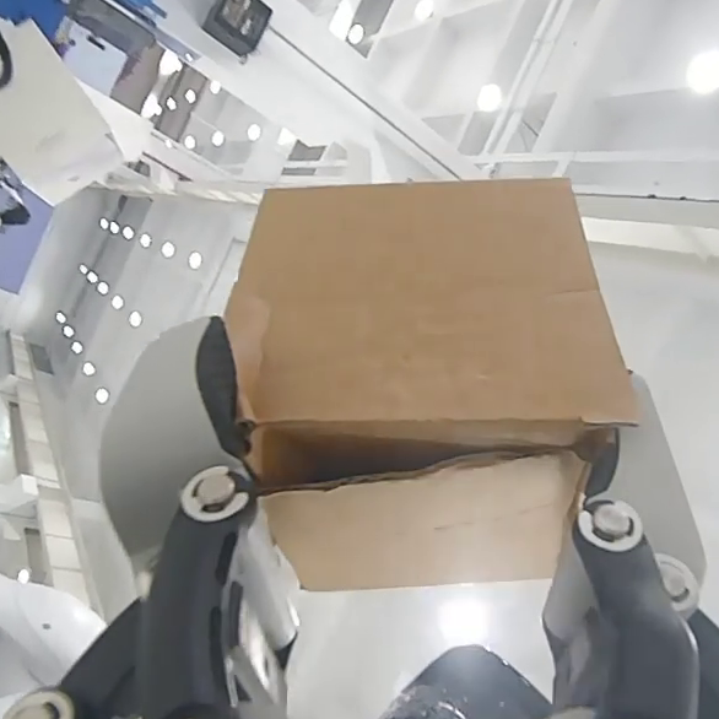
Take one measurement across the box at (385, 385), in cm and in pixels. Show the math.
Physical span ≈ 7.1 cm
Opposite edges: (239, 394), (626, 371)
Apparent span = √((626 - 239)² + (394 - 371)²) = 388 px
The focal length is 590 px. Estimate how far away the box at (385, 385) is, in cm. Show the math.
Distance from the camera = focal length × physical span / apparent span = 590 × 7.1 / 388 = 10.8 cm
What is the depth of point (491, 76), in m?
7.178
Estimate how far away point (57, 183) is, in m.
1.237
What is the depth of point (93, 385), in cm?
904.9
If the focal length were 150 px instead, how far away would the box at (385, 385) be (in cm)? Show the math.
Distance from the camera = focal length × physical span / apparent span = 150 × 7.1 / 388 = 2.7 cm
